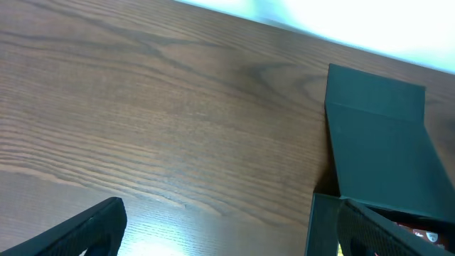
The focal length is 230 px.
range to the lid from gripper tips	36.5 centimetres
